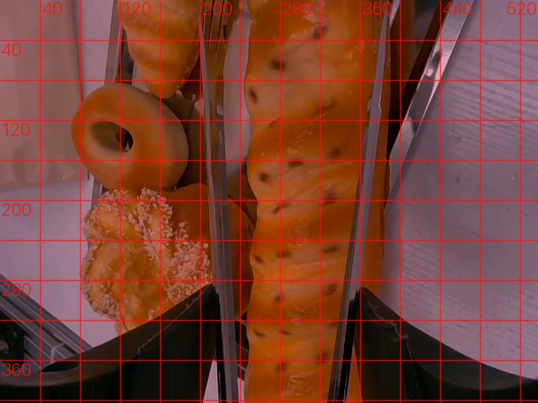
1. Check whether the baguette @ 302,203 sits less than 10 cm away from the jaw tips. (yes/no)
yes
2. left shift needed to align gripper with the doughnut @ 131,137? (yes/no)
yes
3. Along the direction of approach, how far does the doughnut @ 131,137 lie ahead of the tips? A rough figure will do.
Approximately 18 cm.
